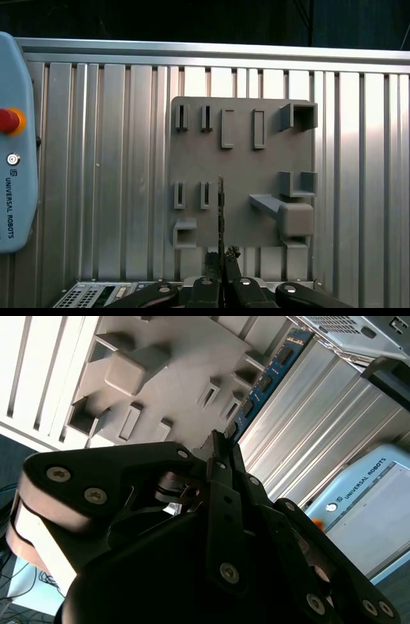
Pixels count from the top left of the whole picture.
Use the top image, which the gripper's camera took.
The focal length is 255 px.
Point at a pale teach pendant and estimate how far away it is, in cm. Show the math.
Position in the image: (13, 142)
Edge pixels: (19, 49), (19, 249)
Apparent span = 249 - 49 = 200 px
Actual span ≈ 26.7 cm
Distance from the camera = focal length * actual span / apparent span = 255 * 26.7 / 200 = 34.0 cm
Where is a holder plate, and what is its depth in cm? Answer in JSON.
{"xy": [243, 174], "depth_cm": 36.9}
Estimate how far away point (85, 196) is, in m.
0.367
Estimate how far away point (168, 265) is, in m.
0.367
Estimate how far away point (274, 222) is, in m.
0.371
